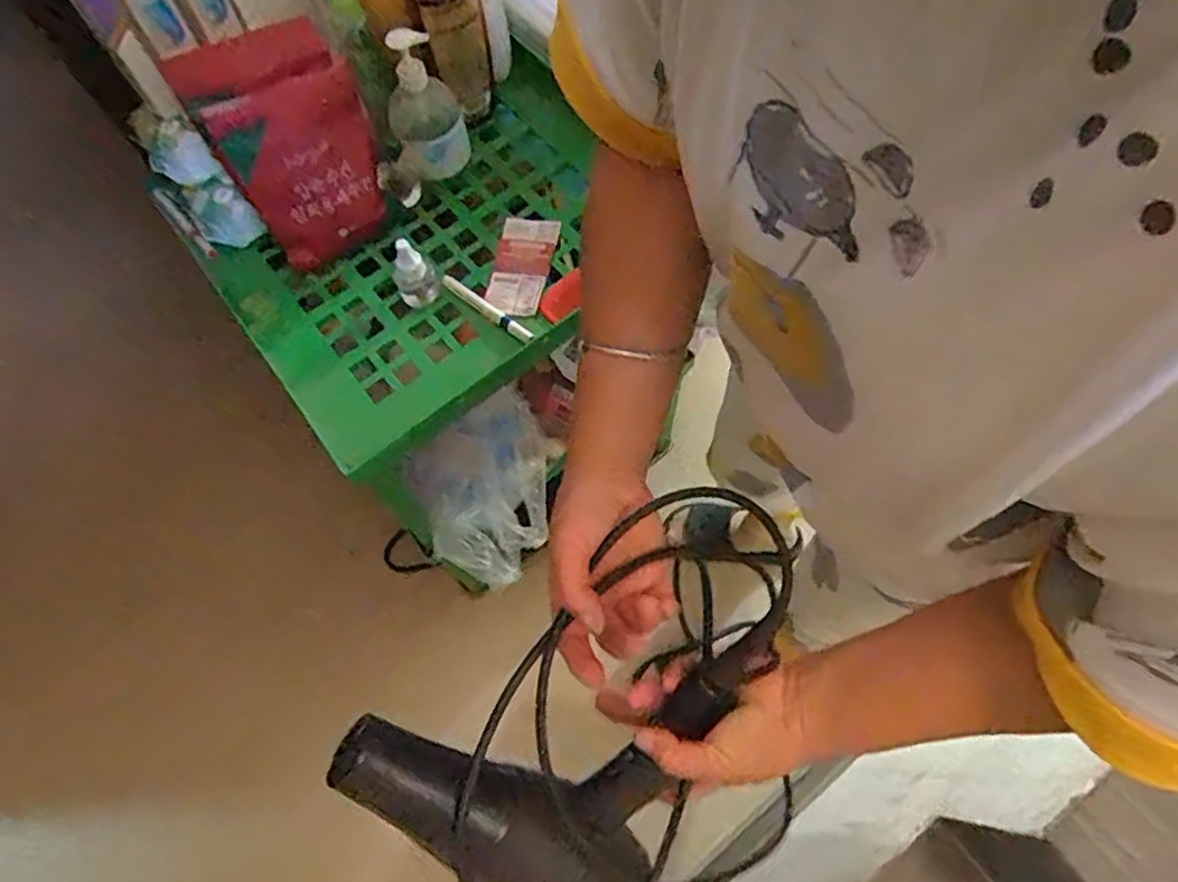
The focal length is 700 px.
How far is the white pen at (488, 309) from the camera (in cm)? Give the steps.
Edges: (441, 279), (532, 340)
Real size across the line of sight ≈ 11.9 cm
Apparent size = sqrt((532 - 441)^2 + (340 - 279)^2) = 110 px
Distance from the camera = focal length * real size / apparent size = 700 * 11.9 / 110 = 75.7 cm
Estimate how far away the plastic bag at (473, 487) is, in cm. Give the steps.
Edges: (430, 539), (561, 445)
Real size across the line of sight ≈ 21.0 cm
Apparent size = sqrt((561 - 430)^2 + (539 - 445)^2) = 161 px
Distance from the camera = focal length * real size / apparent size = 700 * 21.0 / 161 = 91.3 cm
